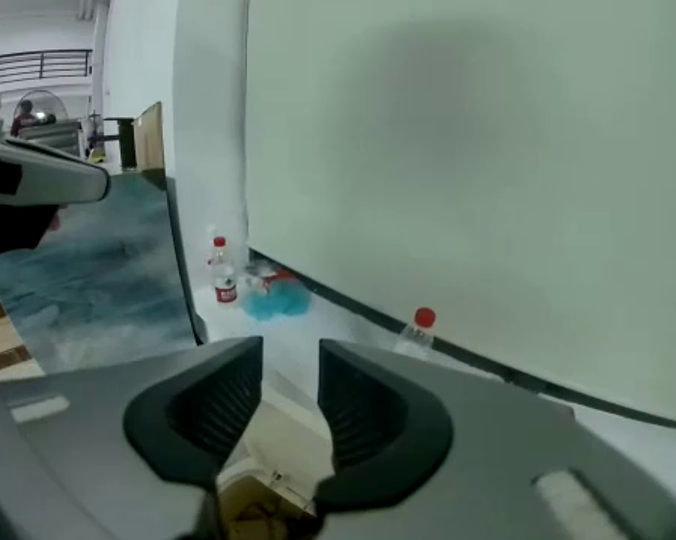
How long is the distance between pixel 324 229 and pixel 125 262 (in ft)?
1.80

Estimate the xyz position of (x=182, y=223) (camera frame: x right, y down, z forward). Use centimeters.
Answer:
(-44.8, -12.5, 55.0)

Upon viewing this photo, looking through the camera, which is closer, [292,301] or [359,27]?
[359,27]

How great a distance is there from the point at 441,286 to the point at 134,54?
4.720 feet

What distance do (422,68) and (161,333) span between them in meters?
0.99

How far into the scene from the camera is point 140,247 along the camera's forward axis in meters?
0.47

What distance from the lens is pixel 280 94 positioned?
1.517 ft

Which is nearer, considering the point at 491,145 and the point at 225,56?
the point at 491,145

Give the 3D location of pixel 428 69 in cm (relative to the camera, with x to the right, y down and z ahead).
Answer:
(17.6, -33.1, 29.9)

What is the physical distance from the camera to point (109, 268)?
0.41 m

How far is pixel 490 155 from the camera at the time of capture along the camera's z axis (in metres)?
0.32

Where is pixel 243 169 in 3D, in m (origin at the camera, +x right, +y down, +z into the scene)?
(-0.305, -0.329, 0.647)

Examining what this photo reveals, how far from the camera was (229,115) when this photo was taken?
525 mm

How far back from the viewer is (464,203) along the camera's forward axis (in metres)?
0.37

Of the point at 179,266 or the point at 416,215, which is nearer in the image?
the point at 416,215

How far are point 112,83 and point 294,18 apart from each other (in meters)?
1.82

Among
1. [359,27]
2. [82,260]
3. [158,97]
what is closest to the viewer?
[359,27]

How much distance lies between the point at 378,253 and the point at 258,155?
0.45 meters

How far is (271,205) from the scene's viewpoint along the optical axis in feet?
2.10

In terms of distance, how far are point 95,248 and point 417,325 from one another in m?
0.73

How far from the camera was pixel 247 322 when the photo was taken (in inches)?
24.42

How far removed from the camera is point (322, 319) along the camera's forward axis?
26.77 inches

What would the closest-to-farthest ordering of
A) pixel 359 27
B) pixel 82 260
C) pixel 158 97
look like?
1. pixel 359 27
2. pixel 82 260
3. pixel 158 97
